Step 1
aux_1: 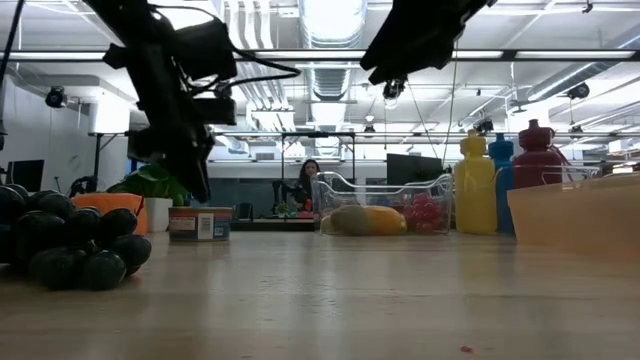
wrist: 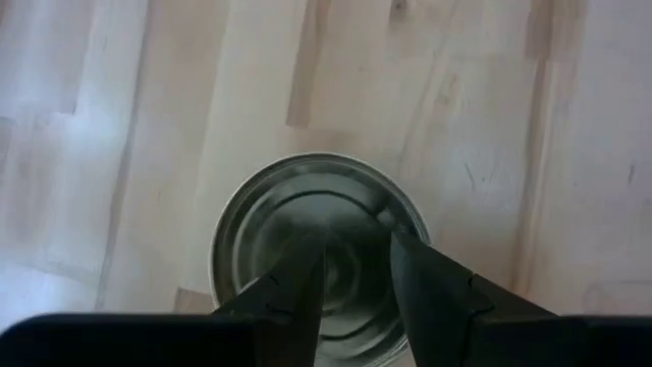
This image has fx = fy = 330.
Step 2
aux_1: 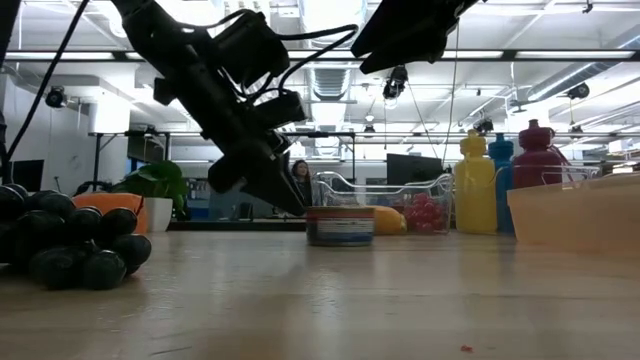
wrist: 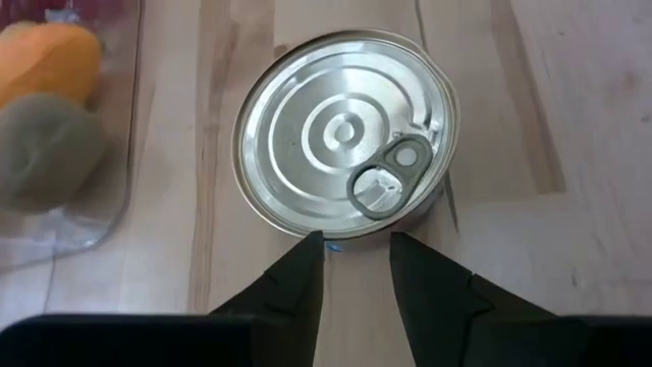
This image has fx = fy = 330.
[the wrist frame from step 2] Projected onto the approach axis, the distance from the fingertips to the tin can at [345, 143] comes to 24 mm.
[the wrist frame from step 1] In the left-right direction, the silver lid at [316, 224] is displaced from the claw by 15 mm left.
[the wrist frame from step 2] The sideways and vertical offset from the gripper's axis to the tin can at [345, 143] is 4 mm left and 29 mm up.
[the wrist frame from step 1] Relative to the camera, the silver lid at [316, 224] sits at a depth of 128 mm.
